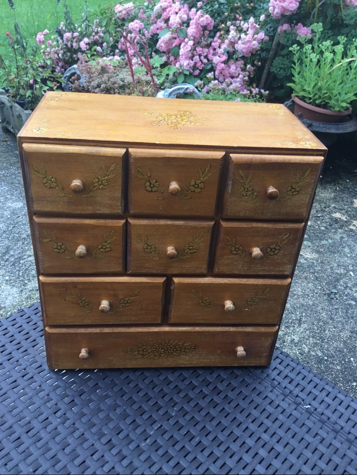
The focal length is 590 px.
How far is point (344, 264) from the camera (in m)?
1.07
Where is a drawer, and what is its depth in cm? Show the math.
Position in the image: (157, 346)
Endpoints: (47, 346), (271, 344)
Apparent span = sqrt((271 - 47)^2 + (346 - 344)^2) = 224 px
True span: about 29.4 cm
Depth = focal length * true span / apparent span = 590 * 29.4 / 224 = 77.4 cm
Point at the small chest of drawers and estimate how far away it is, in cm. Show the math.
Position in the image: (165, 227)
Endpoints: (36, 258), (315, 187)
Apparent span = sqrt((315 - 36)^2 + (258 - 187)^2) = 288 px
True span: about 33.6 cm
Depth = focal length * true span / apparent span = 590 * 33.6 / 288 = 68.8 cm
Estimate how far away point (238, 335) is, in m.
0.77
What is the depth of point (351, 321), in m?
0.94
